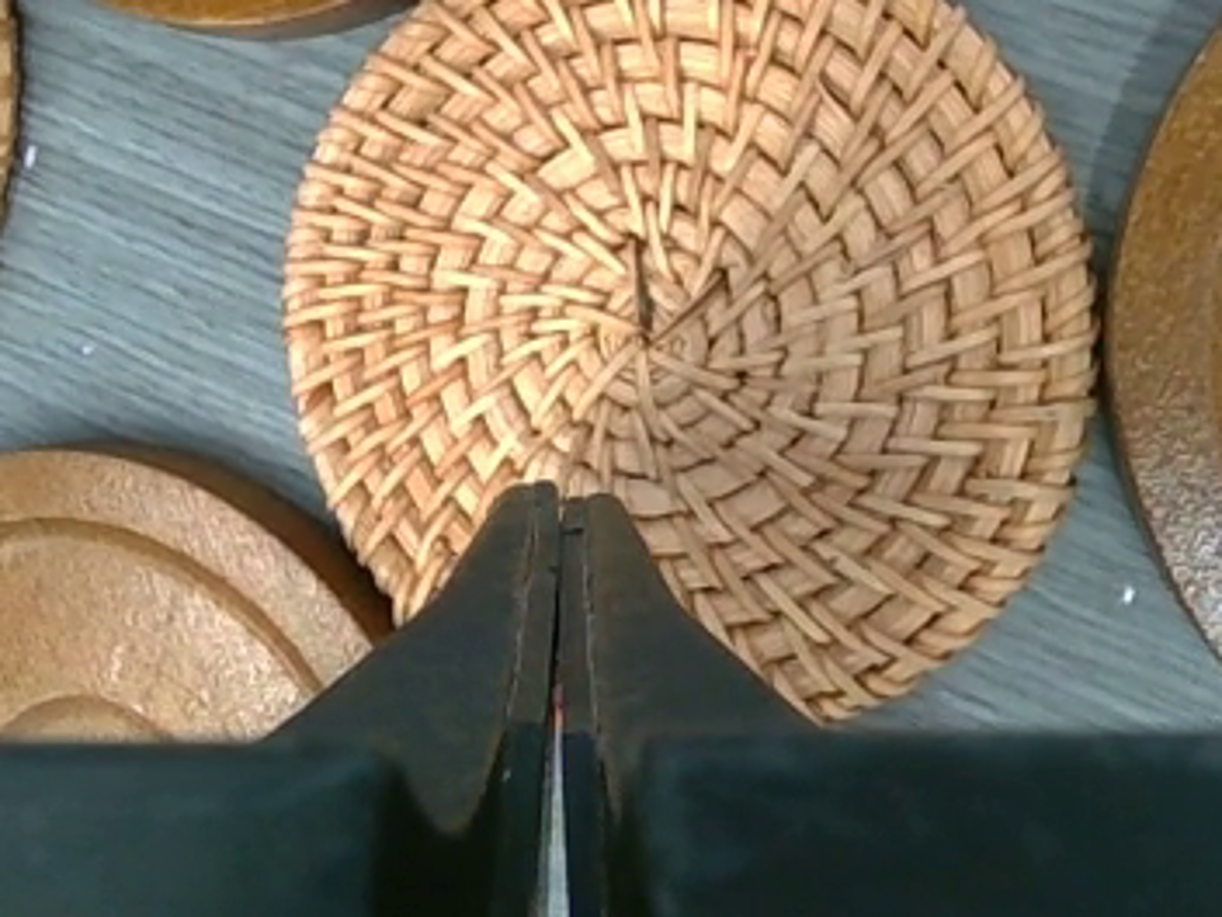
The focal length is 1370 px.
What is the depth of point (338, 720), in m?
0.08
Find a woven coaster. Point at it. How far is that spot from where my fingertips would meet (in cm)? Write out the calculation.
Where the fingertips would meet: pixel (558, 520), depth ≈ 14.9 cm
Woven coaster: pixel (685, 217), depth ≈ 15.8 cm
Ahead = object depth - fingertip depth = 15.8 - 14.9 = 0.9 cm
Right of the fingertips ≈ 1.5 cm
Down from the fingertips ≈ -3.4 cm
Total distance = sqrt(ahead^2 + right^2 + down^2) = sqrt(0.9^2 + 1.5^2 + (-3.4)^2) = 3.8 cm
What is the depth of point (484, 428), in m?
0.17
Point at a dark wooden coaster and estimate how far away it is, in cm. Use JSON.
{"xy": [46, 592], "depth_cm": 18.2}
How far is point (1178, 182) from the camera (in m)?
0.14
